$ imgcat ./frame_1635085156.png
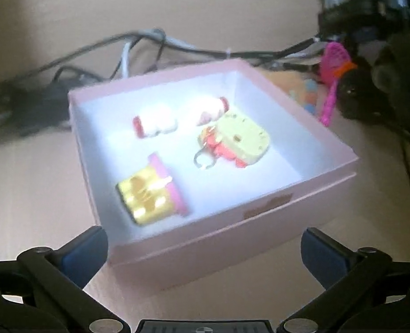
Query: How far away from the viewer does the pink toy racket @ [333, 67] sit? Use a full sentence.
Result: By my estimate, the pink toy racket @ [333, 67] is 412 mm from the camera.
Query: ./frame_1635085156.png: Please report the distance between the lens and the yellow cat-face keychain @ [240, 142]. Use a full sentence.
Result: Measured from the camera, the yellow cat-face keychain @ [240, 142] is 310 mm away.
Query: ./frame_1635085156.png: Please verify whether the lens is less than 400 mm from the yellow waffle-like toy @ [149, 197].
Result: yes
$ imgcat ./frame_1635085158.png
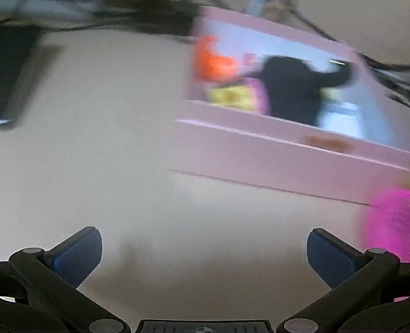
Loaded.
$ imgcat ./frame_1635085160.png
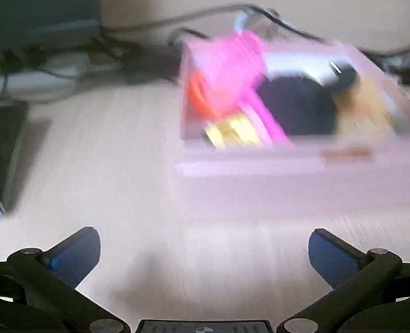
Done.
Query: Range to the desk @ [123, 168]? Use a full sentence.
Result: In this image, the depth of the desk @ [123, 168] is roughly 280 mm.
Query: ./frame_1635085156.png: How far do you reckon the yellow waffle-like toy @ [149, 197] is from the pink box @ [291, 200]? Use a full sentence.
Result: The segment joining the yellow waffle-like toy @ [149, 197] and the pink box @ [291, 200] has a length of 100 mm.
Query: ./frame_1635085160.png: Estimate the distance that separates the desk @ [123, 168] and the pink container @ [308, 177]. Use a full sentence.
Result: The real-world distance between the desk @ [123, 168] and the pink container @ [308, 177] is approximately 156 mm.
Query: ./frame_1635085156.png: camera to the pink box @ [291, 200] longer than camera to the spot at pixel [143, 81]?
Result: no
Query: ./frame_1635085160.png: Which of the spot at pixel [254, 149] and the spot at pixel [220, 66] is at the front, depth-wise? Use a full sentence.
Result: Comparing how far the spot at pixel [254, 149] and the spot at pixel [220, 66] are from the camera, the nearer is the spot at pixel [254, 149].
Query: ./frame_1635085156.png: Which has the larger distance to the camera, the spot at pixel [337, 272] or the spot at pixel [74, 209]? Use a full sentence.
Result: Ranking the spot at pixel [337, 272] and the spot at pixel [74, 209] by depth, the farther comes out as the spot at pixel [74, 209].
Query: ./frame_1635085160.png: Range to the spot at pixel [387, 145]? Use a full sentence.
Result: The z-distance from the camera to the spot at pixel [387, 145] is 193 mm.
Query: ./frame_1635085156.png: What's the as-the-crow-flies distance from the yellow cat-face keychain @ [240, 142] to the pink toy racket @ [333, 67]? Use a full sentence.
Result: The direct distance between the yellow cat-face keychain @ [240, 142] and the pink toy racket @ [333, 67] works out to 207 mm.
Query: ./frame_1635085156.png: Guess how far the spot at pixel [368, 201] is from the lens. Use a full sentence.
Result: In camera coordinates, the spot at pixel [368, 201] has a depth of 289 mm.
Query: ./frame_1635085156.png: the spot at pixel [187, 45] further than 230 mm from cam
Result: yes
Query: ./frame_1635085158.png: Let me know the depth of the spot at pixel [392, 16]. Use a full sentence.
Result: The spot at pixel [392, 16] is at a depth of 426 mm.
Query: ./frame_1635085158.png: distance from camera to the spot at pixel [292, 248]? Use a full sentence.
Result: The scene depth at the spot at pixel [292, 248] is 229 mm.
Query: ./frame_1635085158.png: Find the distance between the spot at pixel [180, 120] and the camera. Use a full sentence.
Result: The camera's distance to the spot at pixel [180, 120] comes out to 219 mm.
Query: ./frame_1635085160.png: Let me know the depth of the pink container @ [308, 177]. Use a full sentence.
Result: The pink container @ [308, 177] is at a depth of 202 mm.
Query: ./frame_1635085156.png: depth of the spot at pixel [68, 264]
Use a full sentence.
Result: Measured from the camera, the spot at pixel [68, 264] is 98 mm away.
